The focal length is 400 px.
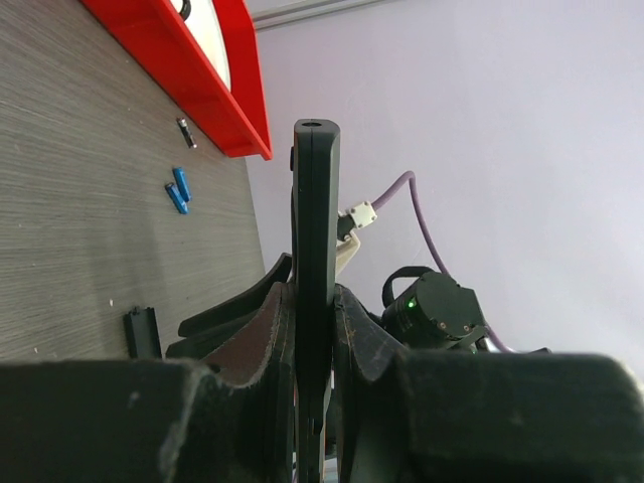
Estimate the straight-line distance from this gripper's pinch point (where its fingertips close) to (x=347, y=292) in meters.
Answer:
0.022

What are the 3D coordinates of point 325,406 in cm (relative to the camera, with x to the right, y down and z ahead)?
(0.1, 5.4, 13.1)

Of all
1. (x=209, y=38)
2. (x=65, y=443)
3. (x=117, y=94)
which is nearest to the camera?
(x=65, y=443)

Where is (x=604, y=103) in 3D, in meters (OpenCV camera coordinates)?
(0.585, -0.293, 0.812)

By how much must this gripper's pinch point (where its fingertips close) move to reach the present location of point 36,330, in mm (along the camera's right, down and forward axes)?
(-173, 35, 92)

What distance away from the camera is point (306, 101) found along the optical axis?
0.861 meters

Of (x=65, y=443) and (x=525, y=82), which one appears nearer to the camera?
(x=65, y=443)

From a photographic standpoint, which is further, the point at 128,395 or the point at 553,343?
the point at 553,343

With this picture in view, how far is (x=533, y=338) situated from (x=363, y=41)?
73.2 cm

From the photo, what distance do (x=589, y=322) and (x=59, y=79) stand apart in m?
0.966

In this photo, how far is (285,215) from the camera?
85.8cm

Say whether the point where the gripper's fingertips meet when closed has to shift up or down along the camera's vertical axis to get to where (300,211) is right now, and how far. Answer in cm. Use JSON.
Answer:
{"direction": "up", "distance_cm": 2.7}

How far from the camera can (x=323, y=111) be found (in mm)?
859

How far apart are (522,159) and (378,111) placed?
320 millimetres

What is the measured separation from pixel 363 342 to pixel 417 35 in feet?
2.978

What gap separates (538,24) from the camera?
2.694 ft

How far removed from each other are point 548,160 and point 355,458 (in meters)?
0.914

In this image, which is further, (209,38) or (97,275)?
(209,38)

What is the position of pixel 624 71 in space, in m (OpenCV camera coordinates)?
(0.623, -0.355, 0.809)

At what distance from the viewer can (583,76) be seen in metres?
0.815

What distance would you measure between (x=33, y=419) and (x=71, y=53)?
386 mm

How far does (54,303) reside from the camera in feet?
0.850

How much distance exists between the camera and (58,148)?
0.945ft

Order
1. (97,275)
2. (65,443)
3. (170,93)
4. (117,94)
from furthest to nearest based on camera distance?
(170,93), (117,94), (97,275), (65,443)

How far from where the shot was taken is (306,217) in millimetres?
105

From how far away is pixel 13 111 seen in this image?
0.254 m

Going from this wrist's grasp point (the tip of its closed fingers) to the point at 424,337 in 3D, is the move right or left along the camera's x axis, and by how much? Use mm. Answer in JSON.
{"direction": "right", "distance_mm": 78}
